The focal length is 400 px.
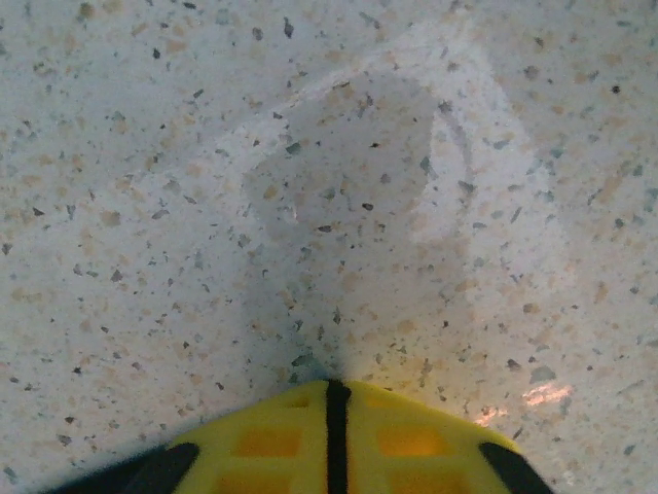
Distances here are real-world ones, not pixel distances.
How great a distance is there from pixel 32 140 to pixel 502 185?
9.7 centimetres

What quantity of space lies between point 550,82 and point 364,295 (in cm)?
5.5

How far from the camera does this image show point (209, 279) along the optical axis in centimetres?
8.8

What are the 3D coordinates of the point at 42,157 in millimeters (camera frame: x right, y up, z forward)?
(-60, 20, 84)

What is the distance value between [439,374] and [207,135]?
0.236ft

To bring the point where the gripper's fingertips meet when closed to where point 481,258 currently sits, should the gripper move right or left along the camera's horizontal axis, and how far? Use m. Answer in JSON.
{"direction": "right", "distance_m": 0.030}

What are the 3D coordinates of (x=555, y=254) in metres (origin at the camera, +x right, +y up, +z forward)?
(0.047, -0.001, 0.083)

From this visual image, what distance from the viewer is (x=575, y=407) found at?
0.299 feet

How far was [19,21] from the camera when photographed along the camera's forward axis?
7.7cm

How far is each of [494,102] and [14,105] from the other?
96 mm

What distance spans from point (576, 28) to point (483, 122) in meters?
0.022

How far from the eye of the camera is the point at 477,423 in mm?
94

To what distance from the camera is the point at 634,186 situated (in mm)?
78

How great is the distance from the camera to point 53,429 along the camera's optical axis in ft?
0.331

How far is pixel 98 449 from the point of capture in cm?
10.1

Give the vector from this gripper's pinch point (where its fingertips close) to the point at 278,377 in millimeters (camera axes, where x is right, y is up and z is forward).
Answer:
(-14, 5, 0)

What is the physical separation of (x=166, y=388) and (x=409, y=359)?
5.8cm

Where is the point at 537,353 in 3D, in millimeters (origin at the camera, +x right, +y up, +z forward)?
(46, -23, 88)

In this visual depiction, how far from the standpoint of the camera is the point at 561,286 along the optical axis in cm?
8.4

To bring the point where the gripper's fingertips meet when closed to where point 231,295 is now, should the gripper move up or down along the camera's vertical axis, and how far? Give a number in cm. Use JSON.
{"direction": "up", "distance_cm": 2.5}

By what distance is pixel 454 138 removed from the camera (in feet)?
0.256

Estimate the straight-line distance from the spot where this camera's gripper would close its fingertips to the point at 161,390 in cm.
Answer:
4.2
